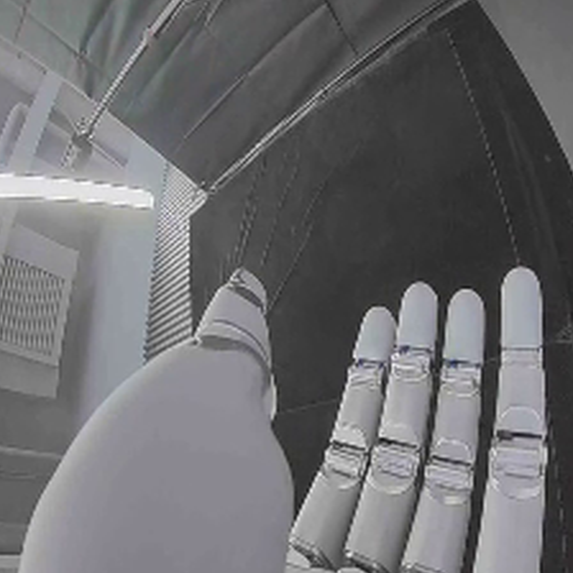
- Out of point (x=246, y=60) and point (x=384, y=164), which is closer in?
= point (x=384, y=164)
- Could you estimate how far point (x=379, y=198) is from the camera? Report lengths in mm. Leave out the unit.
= 932
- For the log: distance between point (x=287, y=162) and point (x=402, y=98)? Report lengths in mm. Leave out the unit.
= 424
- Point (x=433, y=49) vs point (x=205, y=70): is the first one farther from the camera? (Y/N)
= N
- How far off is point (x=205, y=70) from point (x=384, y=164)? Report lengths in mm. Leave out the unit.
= 733
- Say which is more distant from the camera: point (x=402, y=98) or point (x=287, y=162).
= point (x=287, y=162)
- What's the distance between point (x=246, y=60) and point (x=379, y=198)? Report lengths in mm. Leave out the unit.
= 665
